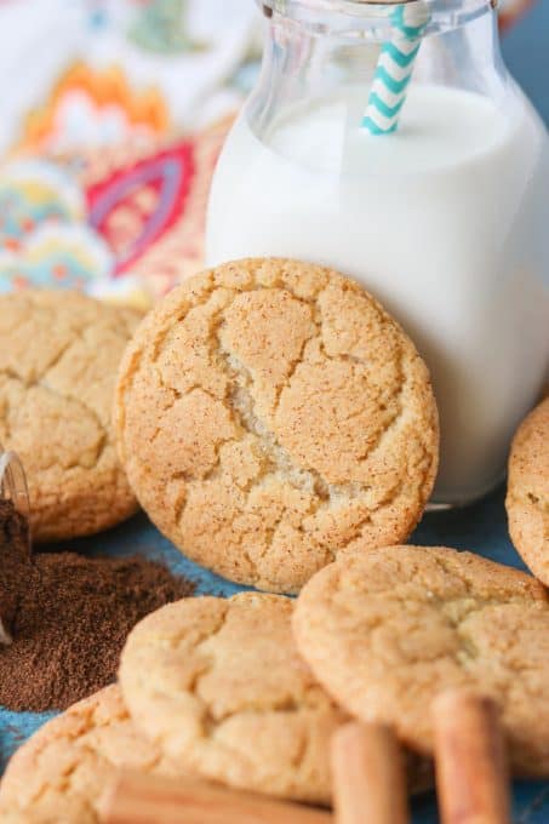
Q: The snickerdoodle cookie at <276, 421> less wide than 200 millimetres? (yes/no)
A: yes
